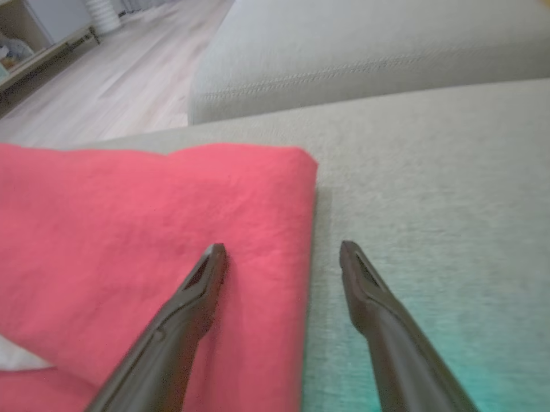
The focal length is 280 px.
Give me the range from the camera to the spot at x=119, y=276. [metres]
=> 0.097 m.
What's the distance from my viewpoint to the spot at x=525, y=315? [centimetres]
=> 9.1 cm.
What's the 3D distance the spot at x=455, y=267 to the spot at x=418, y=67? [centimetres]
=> 33.4 cm.
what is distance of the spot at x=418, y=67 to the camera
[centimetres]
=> 35.7 cm.
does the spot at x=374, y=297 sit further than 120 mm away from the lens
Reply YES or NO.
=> NO.
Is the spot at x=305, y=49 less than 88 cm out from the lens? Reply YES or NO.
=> YES.
